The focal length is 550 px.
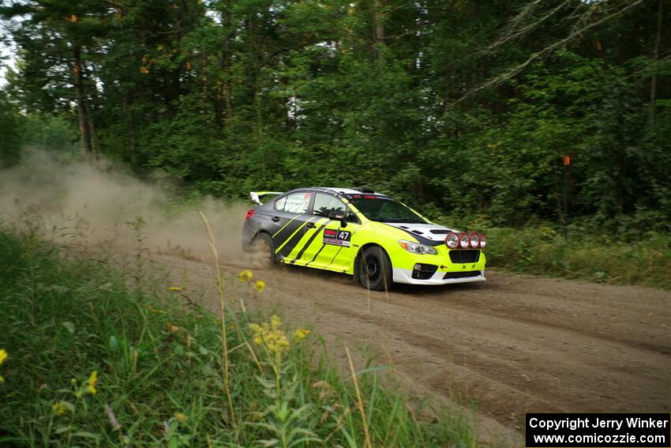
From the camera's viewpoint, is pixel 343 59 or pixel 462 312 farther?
pixel 343 59

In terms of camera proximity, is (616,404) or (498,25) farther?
(498,25)

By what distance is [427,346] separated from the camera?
5699mm

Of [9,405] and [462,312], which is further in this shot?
[462,312]

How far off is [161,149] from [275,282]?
15.7m

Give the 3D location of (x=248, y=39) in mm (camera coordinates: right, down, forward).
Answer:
(-3672, -7776, 23125)

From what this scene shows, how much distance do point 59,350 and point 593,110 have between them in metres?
13.4

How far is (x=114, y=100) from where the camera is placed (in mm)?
24562

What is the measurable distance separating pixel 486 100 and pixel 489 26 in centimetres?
244

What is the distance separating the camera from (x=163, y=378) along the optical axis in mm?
3719

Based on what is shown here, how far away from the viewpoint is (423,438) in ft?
11.1

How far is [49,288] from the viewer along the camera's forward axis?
4730 mm

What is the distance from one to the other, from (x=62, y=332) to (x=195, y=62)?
21913mm

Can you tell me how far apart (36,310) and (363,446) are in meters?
3.24

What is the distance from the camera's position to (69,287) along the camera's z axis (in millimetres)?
5121

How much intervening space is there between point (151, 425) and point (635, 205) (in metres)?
12.0

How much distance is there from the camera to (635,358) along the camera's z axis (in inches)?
218

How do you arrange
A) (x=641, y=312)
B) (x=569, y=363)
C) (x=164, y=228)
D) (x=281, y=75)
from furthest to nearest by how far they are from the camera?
(x=281, y=75), (x=164, y=228), (x=641, y=312), (x=569, y=363)

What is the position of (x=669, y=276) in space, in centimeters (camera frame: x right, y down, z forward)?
(554, 87, 913)

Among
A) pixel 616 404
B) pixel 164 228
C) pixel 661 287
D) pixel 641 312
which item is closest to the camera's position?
pixel 616 404

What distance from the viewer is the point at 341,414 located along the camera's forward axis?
3268mm

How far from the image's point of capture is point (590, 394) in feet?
14.8

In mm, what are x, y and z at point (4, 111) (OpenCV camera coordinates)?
(-14269, -4830, 23672)
